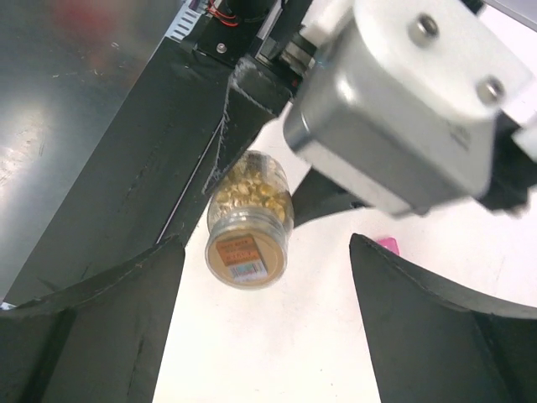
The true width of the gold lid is 3.8 cm.
